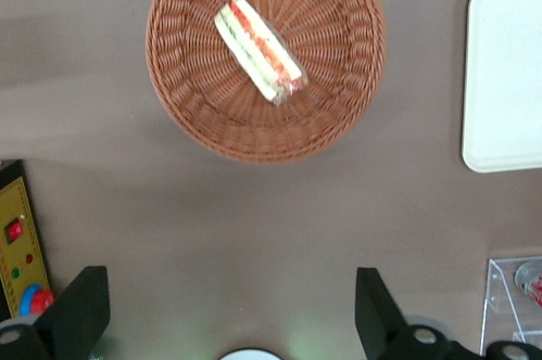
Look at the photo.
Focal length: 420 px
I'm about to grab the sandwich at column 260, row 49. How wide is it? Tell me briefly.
Best guess: 5.4 centimetres.
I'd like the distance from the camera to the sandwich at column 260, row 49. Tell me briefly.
About 47.1 centimetres.
